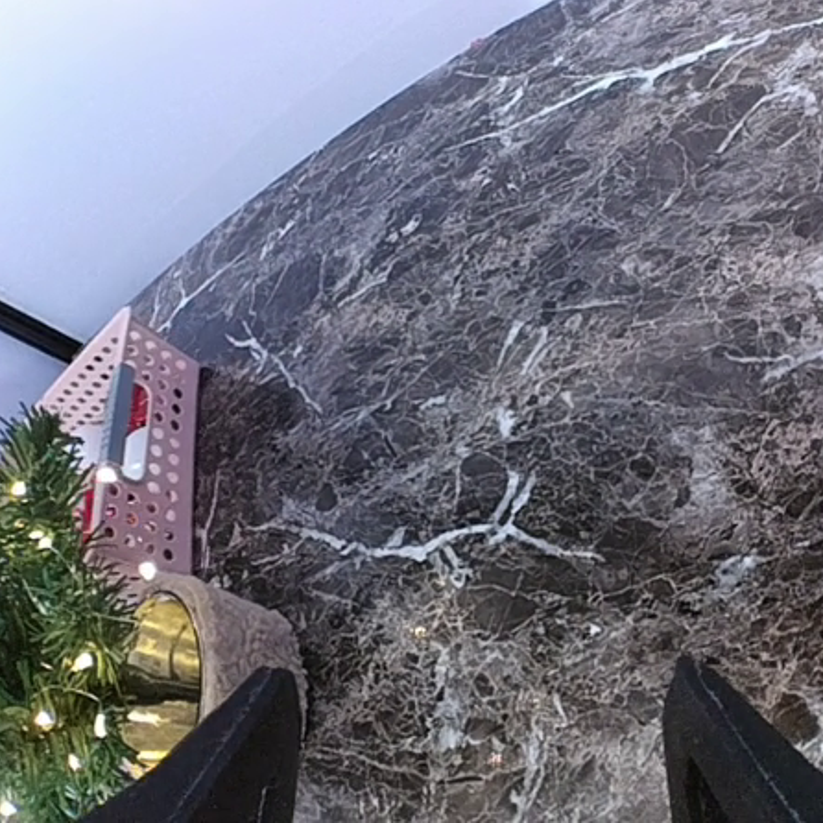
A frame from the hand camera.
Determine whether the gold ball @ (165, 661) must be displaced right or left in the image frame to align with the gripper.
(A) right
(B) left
A
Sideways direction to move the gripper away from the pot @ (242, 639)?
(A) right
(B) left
A
